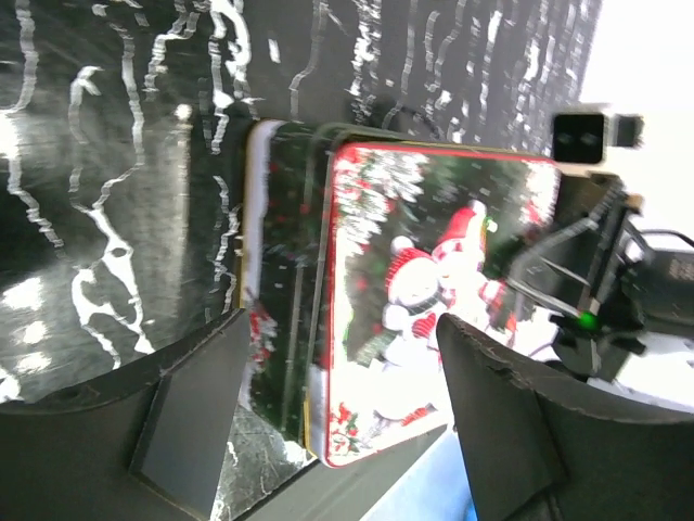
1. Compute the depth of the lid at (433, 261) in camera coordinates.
Approximately 22.7 cm
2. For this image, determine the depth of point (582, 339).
Approximately 38.0 cm
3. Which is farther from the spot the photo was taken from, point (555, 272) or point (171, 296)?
Point (555, 272)
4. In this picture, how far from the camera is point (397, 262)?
Approximately 21.2 cm
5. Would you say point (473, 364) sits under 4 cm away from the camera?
Nope
